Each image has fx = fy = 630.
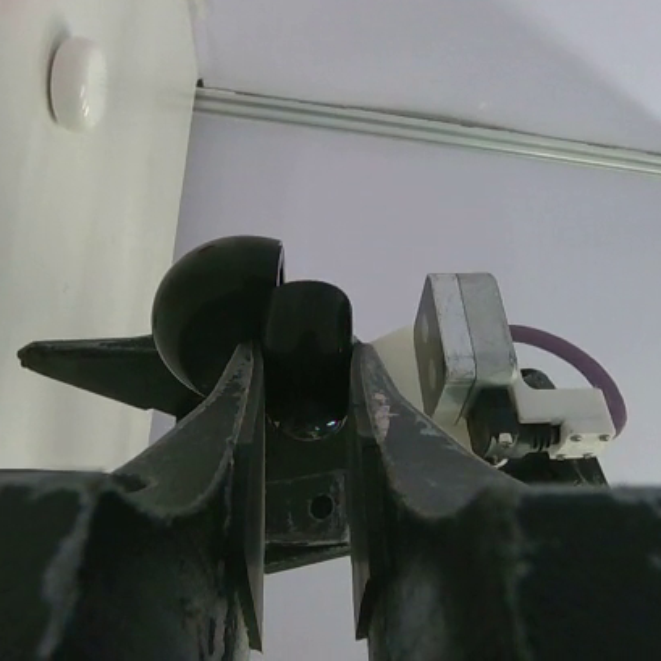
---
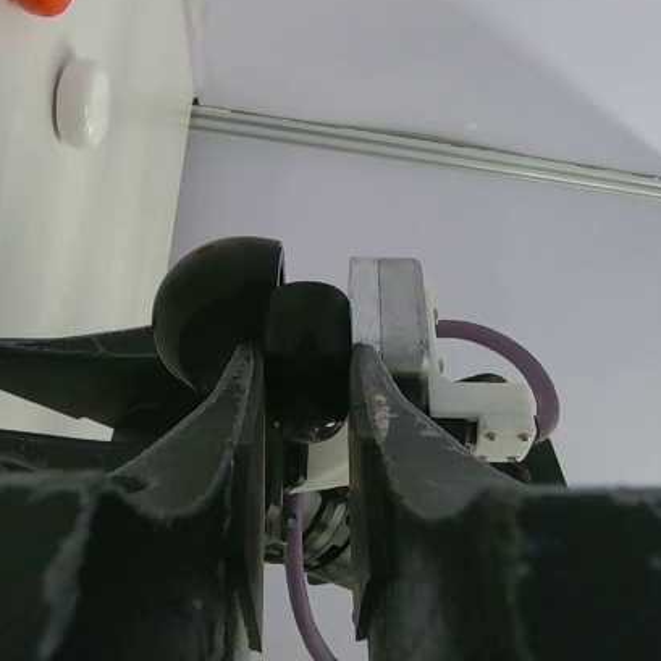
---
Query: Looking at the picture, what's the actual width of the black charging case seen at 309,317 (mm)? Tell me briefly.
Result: Close to 18 millimetres.
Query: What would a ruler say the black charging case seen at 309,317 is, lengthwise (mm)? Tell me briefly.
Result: around 35 millimetres
